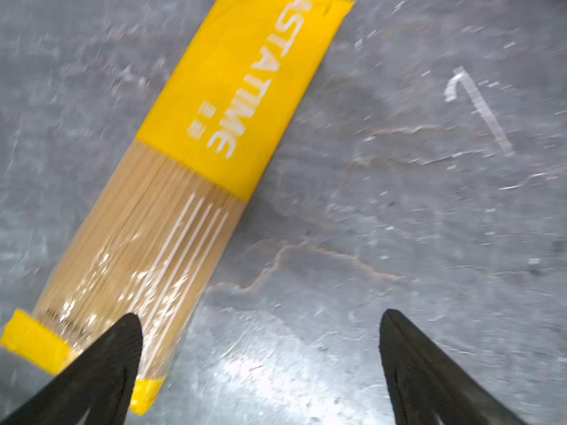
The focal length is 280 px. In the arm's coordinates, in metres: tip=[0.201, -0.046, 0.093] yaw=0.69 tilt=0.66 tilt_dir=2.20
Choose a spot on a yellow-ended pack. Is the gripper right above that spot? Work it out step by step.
Yellow-ended pack: pixel (140, 259)
Going straight down, the gripper lands at: (255, 286)
Gap right in the picture ≈ -0.066 m
Gap up in the picture ≈ 0.018 m
Picture right, in the arm's axes = (cos(yaw), sin(yaw)) = (cos(0.69), sin(0.69)) = (0.771, 0.637)
Picture up, in the arm's axes = (-sin(yaw), cos(yaw)) = (-0.637, 0.771)
Move = gap right * picture right + gap up * picture up = -0.066 * (0.771, 0.637) + 0.018 * (-0.637, 0.771) = (-0.062, -0.028) m
New position = tip + move = (0.201, -0.046) + (-0.062, -0.028) = (0.139, -0.074) m
Length of the move = sqrt((-0.062)^2 + (-0.028)^2) = 0.068 m
Lined up (within 0.02 m)? 0.068 >= 0.02, so no
